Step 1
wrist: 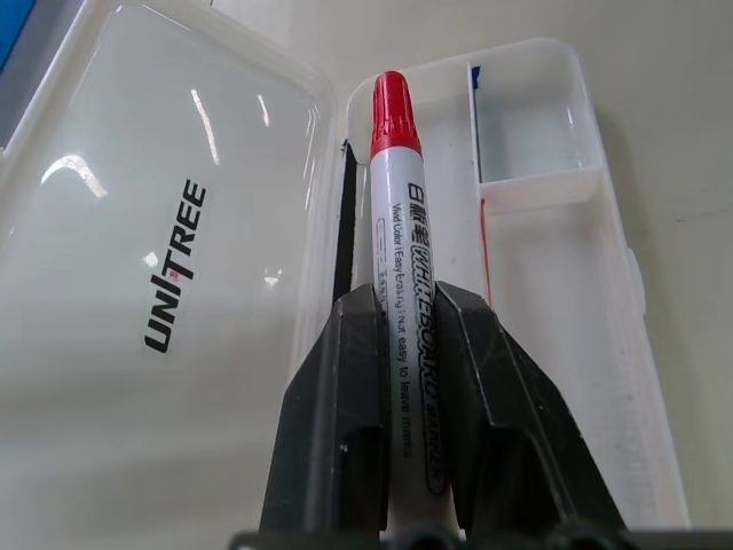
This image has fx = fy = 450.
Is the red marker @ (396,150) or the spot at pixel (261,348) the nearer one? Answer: The red marker @ (396,150)
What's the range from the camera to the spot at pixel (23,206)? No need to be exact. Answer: 4 inches
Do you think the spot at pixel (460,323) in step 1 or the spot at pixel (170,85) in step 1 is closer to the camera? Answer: The spot at pixel (460,323) in step 1
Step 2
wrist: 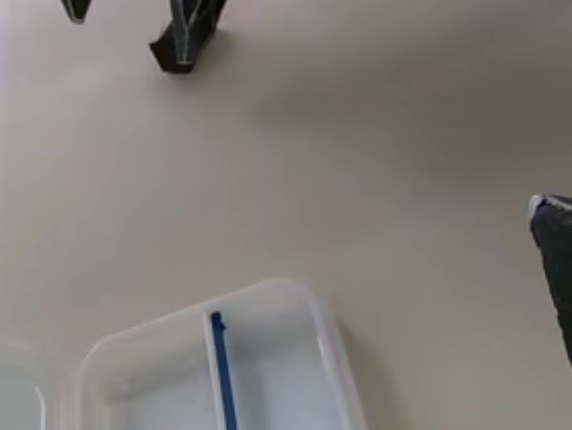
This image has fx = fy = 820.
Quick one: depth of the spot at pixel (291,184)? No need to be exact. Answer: 12 inches
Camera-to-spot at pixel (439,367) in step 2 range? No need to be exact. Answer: 10 inches
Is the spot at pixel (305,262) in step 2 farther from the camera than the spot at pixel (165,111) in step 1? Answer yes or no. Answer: Yes
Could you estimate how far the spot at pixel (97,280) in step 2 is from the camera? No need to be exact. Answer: 12 inches
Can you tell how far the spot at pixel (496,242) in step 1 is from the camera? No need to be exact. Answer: 6 inches
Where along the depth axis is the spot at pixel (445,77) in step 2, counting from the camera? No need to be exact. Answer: 12 inches
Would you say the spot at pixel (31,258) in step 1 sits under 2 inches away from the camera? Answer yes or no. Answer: No
